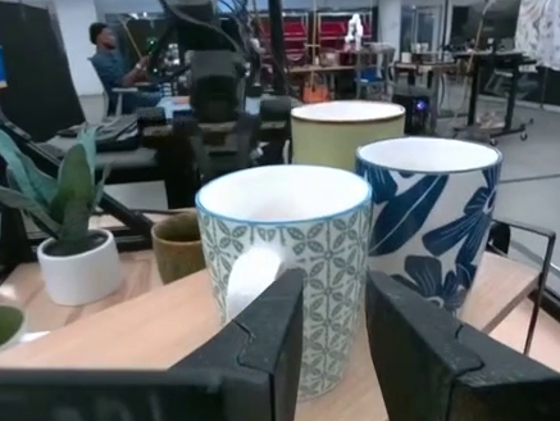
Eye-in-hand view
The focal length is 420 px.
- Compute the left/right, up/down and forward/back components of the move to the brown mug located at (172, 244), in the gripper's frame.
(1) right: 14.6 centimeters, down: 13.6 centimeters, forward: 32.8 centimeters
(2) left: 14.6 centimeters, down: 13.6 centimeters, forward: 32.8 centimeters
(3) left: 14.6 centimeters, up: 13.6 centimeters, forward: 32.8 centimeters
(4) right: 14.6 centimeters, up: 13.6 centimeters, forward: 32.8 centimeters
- 2
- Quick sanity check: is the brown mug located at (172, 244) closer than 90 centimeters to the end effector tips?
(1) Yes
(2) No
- 1
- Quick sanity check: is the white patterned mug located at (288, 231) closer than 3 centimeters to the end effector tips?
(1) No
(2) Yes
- 1
